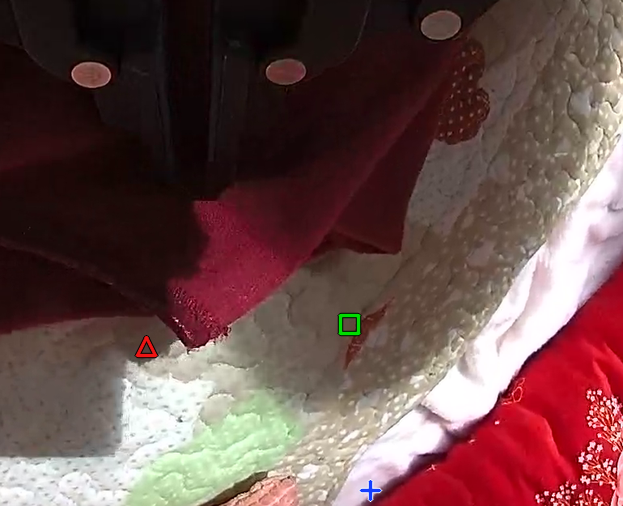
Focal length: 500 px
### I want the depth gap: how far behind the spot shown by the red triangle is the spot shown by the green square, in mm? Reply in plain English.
My estimate is 59mm.

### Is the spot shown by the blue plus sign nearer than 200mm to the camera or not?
no

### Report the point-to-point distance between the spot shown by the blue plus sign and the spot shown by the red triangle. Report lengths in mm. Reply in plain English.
Somewhere around 308mm.

